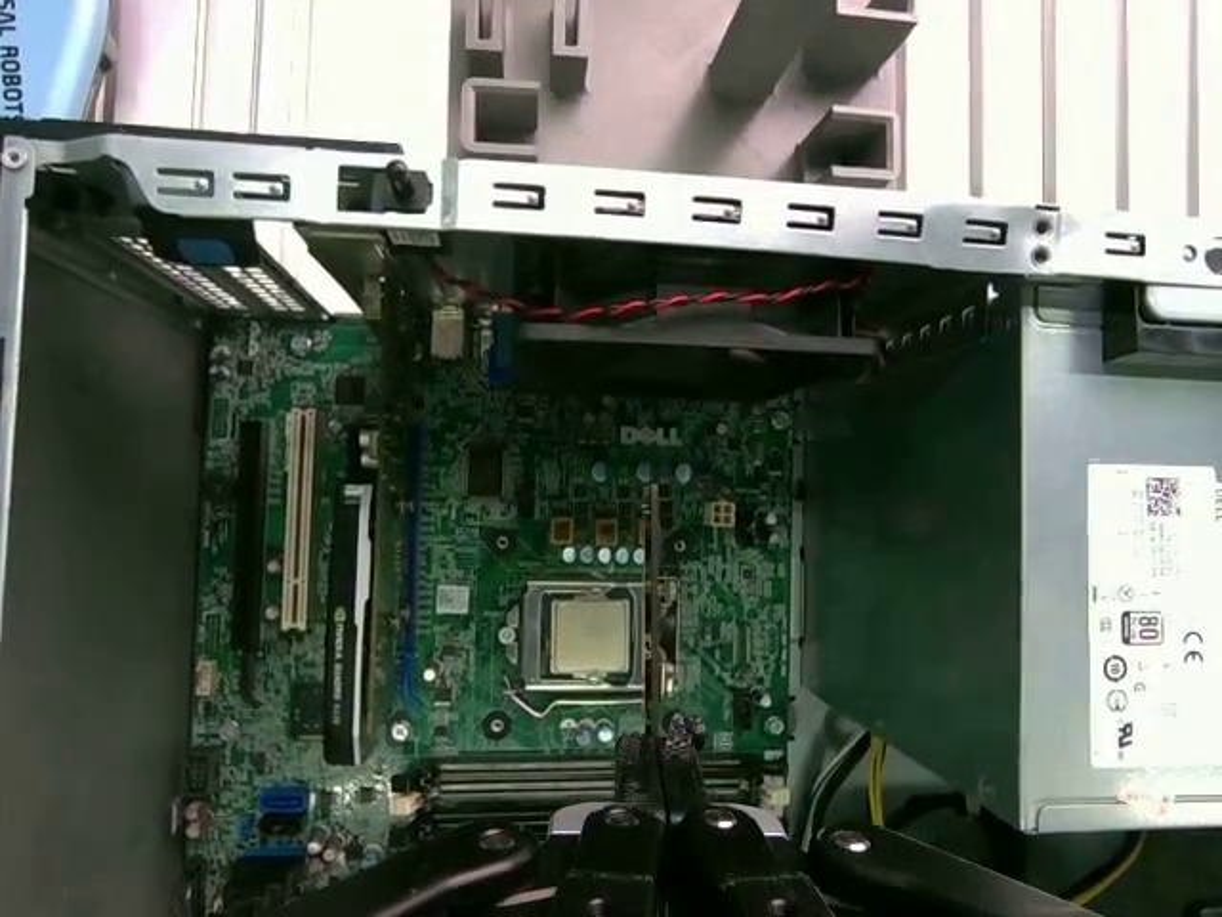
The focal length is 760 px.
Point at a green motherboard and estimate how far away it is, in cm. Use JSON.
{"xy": [422, 539], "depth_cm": 31.0}
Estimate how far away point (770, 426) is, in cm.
33.2
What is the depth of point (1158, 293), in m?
0.18
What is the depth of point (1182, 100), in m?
0.38
